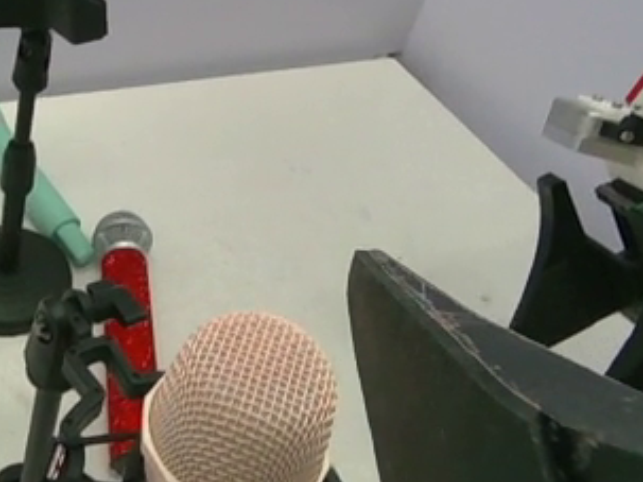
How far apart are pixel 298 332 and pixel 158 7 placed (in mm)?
719

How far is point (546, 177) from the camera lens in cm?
54.3

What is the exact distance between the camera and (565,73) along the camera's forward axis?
985mm

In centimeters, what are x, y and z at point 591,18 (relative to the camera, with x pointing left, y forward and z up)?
(-29.0, 94.5, 24.4)

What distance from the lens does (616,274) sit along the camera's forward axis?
0.541 m

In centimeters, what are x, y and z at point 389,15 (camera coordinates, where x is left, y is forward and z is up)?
(-8.7, 109.2, 29.3)

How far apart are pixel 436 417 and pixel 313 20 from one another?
956 mm

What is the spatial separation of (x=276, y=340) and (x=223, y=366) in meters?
0.017

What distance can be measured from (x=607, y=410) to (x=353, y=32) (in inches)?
40.65

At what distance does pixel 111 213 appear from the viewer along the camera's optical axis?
2.289 ft

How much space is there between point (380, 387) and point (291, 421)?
73 millimetres

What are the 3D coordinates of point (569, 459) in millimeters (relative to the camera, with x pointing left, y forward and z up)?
(-19, 71, -17)

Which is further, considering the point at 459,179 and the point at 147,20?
the point at 459,179

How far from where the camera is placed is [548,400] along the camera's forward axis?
86 mm

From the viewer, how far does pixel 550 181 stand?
0.539 metres

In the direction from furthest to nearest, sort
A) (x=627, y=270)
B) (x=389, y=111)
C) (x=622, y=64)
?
(x=389, y=111), (x=622, y=64), (x=627, y=270)

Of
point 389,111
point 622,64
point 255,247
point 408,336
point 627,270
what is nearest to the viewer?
point 408,336

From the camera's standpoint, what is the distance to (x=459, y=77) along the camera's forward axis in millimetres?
1098

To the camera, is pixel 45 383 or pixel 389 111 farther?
pixel 389 111

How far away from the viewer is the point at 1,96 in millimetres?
824

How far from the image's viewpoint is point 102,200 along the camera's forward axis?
762 mm

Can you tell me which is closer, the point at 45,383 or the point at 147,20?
the point at 45,383

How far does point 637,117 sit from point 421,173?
1.669 ft
